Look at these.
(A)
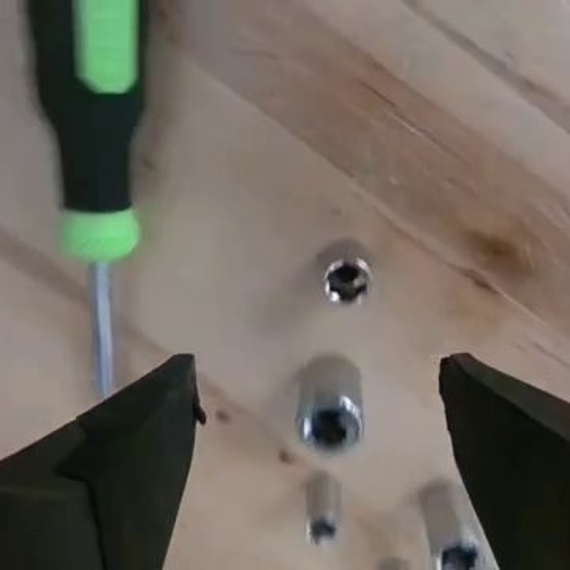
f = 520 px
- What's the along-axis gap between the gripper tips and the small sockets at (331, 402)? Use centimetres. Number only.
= 3.0
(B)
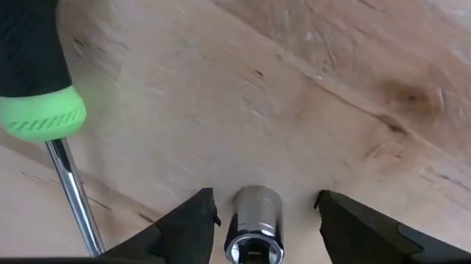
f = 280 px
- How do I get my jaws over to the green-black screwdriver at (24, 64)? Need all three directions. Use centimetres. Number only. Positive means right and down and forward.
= [-7.0, -5.1, -1.8]
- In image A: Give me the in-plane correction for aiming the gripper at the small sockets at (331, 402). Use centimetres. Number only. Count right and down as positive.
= [0.6, 2.7]
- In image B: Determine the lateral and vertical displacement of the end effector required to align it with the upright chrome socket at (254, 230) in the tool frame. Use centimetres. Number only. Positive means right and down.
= [-0.7, 0.2]
